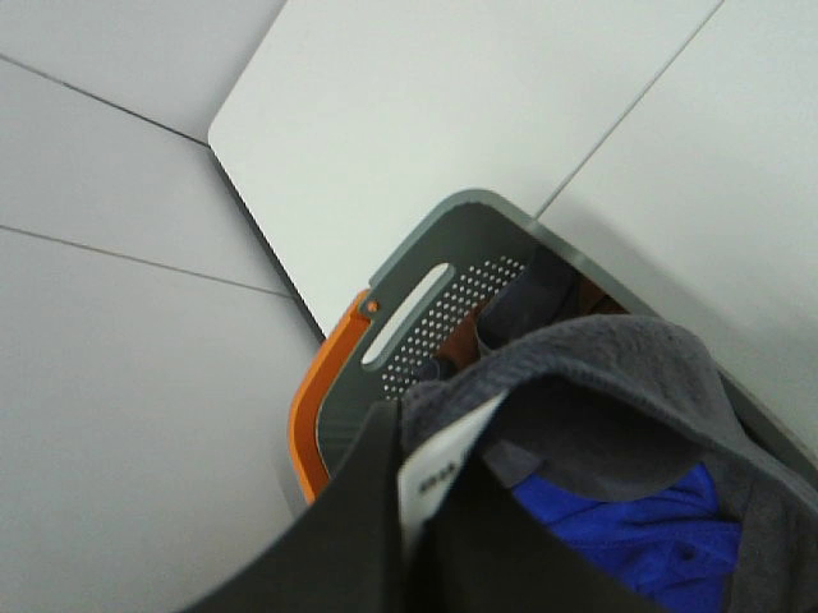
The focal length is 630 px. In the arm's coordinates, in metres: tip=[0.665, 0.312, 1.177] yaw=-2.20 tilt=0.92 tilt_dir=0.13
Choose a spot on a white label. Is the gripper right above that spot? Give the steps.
White label: pixel (449, 462)
Going straight down, the gripper lands at: (815, 446)
Error right in the picture ≈ 0.024 m, ignoring height (the point only appears left of the landing spot because of the viewpoint)
Error up in the picture ≈ -0.002 m
Picture right, in the arm's axes = (cos(yaw), sin(yaw)) = (cos(-2.20), sin(-2.20)) = (-0.589, -0.808)
Picture up, in the arm's axes = (-sin(yaw), cos(yaw)) = (0.808, -0.589)
Move = error right × picture right + error up × picture up = 0.024 × (-0.589, -0.808) + (-0.002) × (0.808, -0.589) = (-0.016, -0.018) m
Target = tip + move = (0.665, 0.312) + (-0.016, -0.018) = (0.649, 0.294) m
Distance to move = √((-0.016)² + (-0.018)²) = 0.024 m
Lined up (within 0.02 m)? 0.024 ≥ 0.02, so no
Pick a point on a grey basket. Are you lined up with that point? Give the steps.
Grey basket: pixel (441, 242)
Going straight down, the gripper lands at: (815, 446)
Error right in the picture ≈ -0.189 m
Error up in the picture ≈ 0.143 m
Picture right, in the arm's axes = (cos(yaw), sin(yaw)) = (cos(-2.20), sin(-2.20)) = (-0.589, -0.808)
Picture up, in the arm's axes = (-sin(yaw), cos(yaw)) = (0.808, -0.589)
Move = error right × picture right + error up × picture up = -0.189 × (-0.589, -0.808) + 0.143 × (0.808, -0.589) = (0.227, 0.068) m
Target = tip + move = (0.665, 0.312) + (0.227, 0.068) = (0.892, 0.380) m
Distance to move = √(0.227² + 0.068²) = 0.237 m
Lined up (within 0.02 m)? 0.237 ≥ 0.02, so no
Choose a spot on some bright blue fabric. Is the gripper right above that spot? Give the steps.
Bright blue fabric: pixel (638, 535)
Going straight down, the gripper lands at: (815, 446)
Error right in the picture ≈ -0.098 m
Error up in the picture ≈ -0.059 m
Picture right, in the arm's axes = (cos(yaw), sin(yaw)) = (cos(-2.20), sin(-2.20)) = (-0.589, -0.808)
Picture up, in the arm's axes = (-sin(yaw), cos(yaw)) = (0.808, -0.589)
Move = error right × picture right + error up × picture up = -0.098 × (-0.589, -0.808) + (-0.059) × (0.808, -0.589) = (0.010, 0.114) m
Target = tip + move = (0.665, 0.312) + (0.010, 0.114) = (0.675, 0.426) m
Distance to move = √(0.010² + 0.114²) = 0.114 m
Lined up (within 0.02 m)? 0.114 ≥ 0.02, so no
